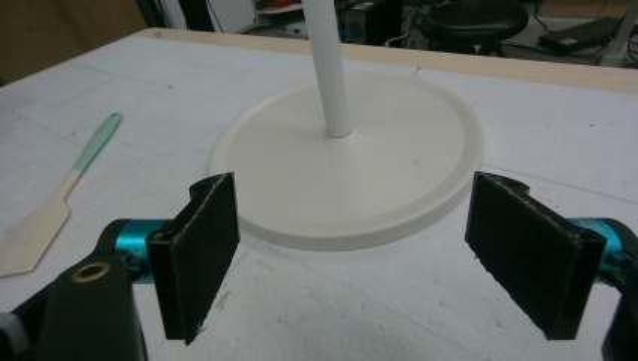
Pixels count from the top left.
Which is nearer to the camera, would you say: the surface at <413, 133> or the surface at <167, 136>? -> The surface at <413, 133>.
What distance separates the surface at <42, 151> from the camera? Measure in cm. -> 33.5 cm.
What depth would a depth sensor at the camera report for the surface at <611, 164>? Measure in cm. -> 20.0 cm.
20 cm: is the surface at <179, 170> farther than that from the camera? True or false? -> True.
